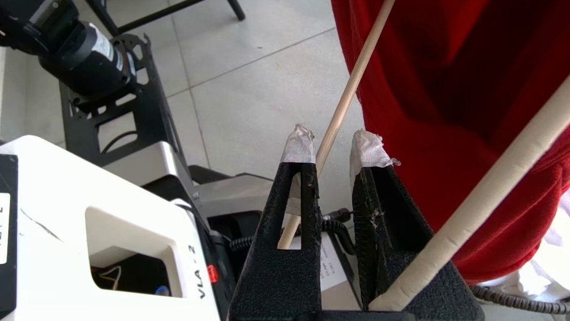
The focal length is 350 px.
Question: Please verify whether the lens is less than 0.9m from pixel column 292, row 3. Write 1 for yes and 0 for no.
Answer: 0

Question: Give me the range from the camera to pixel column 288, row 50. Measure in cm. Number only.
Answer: 113.9

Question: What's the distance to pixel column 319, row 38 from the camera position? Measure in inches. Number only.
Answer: 44.5

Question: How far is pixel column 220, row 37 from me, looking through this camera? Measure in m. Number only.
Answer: 1.238

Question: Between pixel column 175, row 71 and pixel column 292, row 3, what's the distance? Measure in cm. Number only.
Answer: 46.7

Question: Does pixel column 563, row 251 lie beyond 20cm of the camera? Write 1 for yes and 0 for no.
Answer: 1

